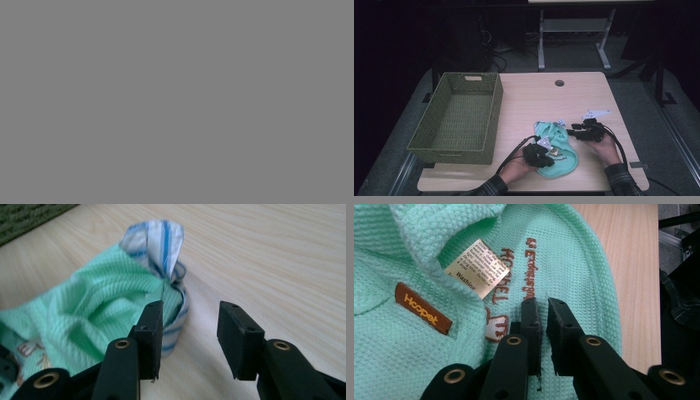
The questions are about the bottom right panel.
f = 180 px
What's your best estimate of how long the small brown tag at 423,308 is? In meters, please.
0.03 m

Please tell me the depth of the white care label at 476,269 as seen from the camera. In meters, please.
0.09 m

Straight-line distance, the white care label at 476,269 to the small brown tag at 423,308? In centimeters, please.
3 cm

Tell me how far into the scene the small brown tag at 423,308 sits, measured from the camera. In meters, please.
0.09 m

